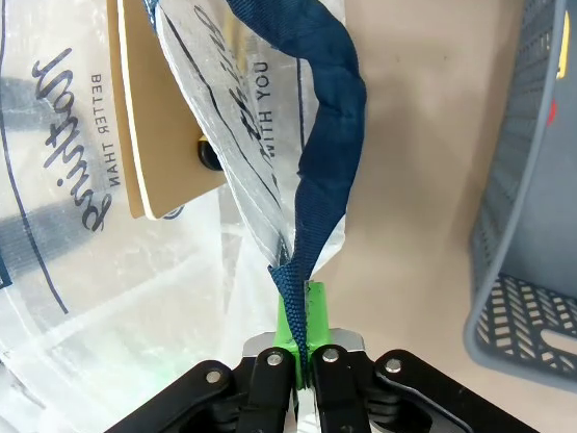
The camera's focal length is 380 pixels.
Is the spot at pixel 490,171 further away from the camera than the spot at pixel 338,276? Answer: no
I want to know how far the spot at pixel 407,294 is from the camera. Measure in mm. Answer: 322 millimetres
distance camera the spot at pixel 439,274
Measure in mm. Answer: 310 millimetres
